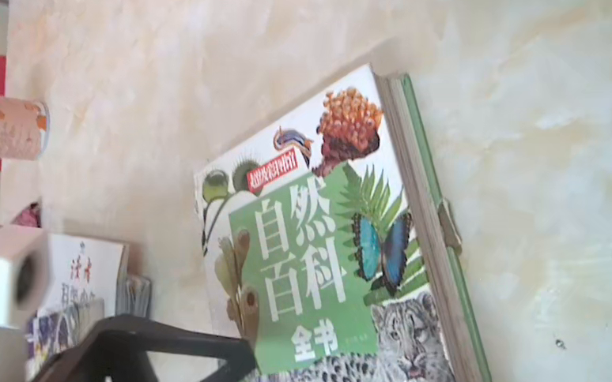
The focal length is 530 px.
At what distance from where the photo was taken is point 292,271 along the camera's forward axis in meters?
0.324

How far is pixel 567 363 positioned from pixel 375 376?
0.088 meters

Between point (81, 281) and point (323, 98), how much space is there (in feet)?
1.122

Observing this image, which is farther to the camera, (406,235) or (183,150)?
(183,150)

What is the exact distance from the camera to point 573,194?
24.7cm

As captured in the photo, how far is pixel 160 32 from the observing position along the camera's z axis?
48.9cm

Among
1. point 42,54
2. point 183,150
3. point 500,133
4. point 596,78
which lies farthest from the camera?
point 42,54

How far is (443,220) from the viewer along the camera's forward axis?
0.287m

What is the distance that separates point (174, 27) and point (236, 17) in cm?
8.8

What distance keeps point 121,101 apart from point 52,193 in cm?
18.1

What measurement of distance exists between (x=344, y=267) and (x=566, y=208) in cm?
11.3

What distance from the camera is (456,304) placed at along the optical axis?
27.3 centimetres

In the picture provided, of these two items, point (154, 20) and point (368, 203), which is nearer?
point (368, 203)

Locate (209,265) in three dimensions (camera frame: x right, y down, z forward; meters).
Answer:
(-0.069, 0.047, 0.378)

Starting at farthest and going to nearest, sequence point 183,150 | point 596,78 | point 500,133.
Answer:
point 183,150
point 500,133
point 596,78

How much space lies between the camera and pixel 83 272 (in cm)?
52.6

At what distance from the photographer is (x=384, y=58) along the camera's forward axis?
0.319 meters

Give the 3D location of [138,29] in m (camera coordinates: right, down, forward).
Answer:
(-0.170, -0.154, 0.518)

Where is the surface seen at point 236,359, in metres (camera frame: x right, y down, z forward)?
(-0.036, 0.078, 0.276)

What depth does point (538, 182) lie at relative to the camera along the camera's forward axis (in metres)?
0.257

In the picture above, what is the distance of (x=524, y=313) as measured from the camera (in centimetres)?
26.0

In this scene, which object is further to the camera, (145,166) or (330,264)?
(145,166)

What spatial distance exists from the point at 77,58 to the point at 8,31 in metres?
0.287
